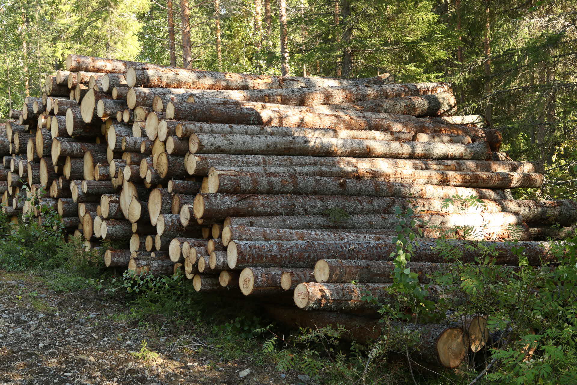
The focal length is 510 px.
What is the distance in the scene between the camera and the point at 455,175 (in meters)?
8.80

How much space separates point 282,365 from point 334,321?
974 millimetres

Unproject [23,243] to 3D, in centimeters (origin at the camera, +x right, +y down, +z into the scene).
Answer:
(-462, 89, 895)

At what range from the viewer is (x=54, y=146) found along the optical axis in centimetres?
883

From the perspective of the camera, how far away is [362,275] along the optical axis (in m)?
5.25

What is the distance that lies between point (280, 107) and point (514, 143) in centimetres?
877

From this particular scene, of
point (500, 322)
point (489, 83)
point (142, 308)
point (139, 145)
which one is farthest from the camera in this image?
point (489, 83)

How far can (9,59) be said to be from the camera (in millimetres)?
31797

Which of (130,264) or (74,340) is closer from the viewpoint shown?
(74,340)

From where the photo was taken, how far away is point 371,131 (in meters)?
9.12

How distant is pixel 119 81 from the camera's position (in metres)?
8.50

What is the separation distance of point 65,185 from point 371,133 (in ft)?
17.9

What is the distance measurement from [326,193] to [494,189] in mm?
4039

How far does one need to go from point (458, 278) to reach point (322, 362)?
146cm

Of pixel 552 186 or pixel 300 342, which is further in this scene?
pixel 552 186

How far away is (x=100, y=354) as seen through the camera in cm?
505

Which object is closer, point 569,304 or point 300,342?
point 569,304

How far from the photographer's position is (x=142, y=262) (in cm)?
684

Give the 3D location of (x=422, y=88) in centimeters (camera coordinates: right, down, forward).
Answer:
(305, -236, 1170)

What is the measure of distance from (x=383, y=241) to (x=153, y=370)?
9.63 ft

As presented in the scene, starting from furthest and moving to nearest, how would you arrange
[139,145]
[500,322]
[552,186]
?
[552,186], [139,145], [500,322]

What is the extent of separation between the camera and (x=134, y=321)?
19.8 feet

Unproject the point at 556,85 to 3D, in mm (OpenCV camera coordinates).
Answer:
(6177, -2456, 11844)
